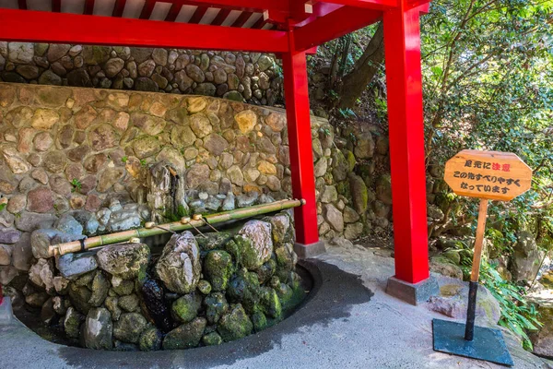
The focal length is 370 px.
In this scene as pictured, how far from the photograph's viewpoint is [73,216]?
164 inches

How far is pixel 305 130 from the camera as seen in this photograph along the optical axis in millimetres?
4727

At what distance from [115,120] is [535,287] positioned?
22.4 feet

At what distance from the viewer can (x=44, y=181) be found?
4172 millimetres

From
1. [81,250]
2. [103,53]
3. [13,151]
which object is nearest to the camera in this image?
[81,250]

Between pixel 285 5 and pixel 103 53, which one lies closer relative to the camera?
pixel 285 5

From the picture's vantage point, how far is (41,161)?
4.17 meters

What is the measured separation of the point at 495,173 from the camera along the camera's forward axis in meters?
2.58

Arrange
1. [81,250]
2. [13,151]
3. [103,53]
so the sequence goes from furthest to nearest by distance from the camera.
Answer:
[103,53], [13,151], [81,250]

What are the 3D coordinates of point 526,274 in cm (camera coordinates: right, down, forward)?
(402, 144, 600)

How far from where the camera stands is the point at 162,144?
4.71 metres

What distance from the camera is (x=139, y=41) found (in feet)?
12.1

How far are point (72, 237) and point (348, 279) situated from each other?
2841 millimetres

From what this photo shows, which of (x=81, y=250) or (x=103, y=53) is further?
(x=103, y=53)

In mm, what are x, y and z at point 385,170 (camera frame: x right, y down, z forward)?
(1749, -229, 5992)

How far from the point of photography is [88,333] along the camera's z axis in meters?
2.98

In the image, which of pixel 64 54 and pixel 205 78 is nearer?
pixel 64 54

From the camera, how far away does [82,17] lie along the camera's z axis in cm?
342

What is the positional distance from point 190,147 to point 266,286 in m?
2.17

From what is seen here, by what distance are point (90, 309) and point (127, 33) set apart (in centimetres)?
255

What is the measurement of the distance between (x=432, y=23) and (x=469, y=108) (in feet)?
4.01

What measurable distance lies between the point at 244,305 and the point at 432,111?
11.5 ft

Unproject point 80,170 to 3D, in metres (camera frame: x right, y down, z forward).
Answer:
(-2.27, -0.17, 4.34)
